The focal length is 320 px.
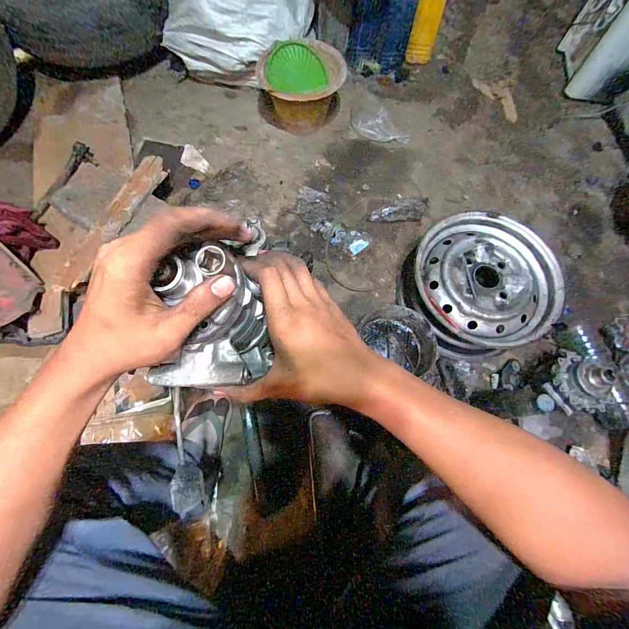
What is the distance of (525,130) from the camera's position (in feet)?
3.507

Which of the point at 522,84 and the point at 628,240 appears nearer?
the point at 628,240

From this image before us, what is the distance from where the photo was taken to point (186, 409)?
743mm

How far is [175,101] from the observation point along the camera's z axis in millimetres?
1082

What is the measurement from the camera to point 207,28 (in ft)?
3.172

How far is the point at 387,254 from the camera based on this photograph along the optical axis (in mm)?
937

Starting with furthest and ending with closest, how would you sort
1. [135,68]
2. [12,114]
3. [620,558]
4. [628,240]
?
[135,68]
[12,114]
[628,240]
[620,558]

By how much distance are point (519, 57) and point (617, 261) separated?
2.847ft

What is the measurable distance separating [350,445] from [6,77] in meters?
1.414

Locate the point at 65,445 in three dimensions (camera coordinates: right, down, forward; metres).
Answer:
(-0.178, 0.094, 0.226)

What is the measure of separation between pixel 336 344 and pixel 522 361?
75.9 centimetres

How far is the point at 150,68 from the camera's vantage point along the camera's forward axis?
1.118 metres

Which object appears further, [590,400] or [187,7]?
[187,7]

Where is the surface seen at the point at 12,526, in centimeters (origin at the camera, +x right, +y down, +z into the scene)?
(-20.1, 14.2, 21.0)

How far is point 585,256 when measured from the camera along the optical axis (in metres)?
0.966

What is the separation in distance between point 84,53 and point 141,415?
3.808ft

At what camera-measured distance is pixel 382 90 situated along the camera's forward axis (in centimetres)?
112.8

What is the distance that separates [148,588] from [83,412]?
234 mm

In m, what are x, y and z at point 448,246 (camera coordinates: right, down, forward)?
(0.329, -0.165, 0.791)

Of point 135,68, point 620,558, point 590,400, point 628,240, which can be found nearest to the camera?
point 620,558

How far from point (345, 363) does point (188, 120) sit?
112.4cm

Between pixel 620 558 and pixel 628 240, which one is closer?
pixel 620 558

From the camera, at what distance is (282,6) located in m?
0.960
